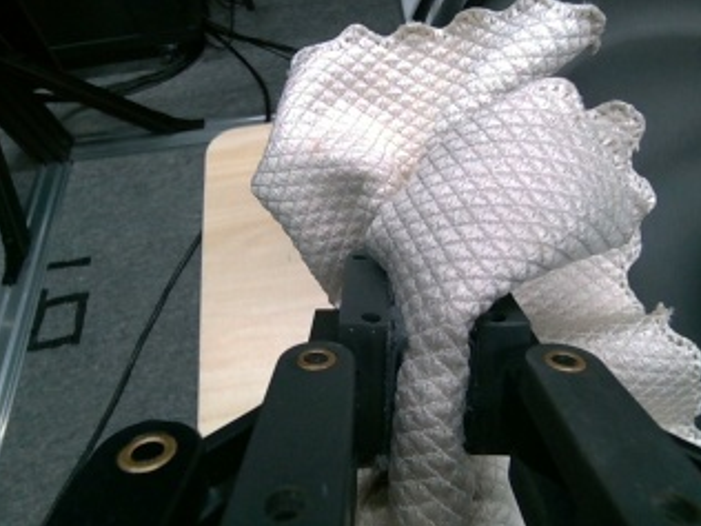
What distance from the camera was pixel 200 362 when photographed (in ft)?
1.016

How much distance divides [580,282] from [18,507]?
1.094 meters

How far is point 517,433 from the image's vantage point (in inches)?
2.97

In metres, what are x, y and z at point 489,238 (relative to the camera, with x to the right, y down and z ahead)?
(0.024, -0.004, 0.084)

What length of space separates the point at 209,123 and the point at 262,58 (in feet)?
0.896

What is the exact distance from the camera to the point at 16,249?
110.8cm

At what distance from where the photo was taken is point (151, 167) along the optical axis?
123.4cm

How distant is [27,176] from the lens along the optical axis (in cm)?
124.3

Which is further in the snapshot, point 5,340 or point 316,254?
point 5,340

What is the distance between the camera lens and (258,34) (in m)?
1.451

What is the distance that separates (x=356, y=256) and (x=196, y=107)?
4.453ft

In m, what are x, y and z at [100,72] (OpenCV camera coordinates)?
(-0.717, -0.550, 1.411)

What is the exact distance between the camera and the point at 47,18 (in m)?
1.244

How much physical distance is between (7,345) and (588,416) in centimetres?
123.4

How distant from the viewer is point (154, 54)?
139.6cm

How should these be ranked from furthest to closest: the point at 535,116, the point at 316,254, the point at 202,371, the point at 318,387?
the point at 202,371 → the point at 316,254 → the point at 535,116 → the point at 318,387

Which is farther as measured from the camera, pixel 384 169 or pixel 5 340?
pixel 5 340
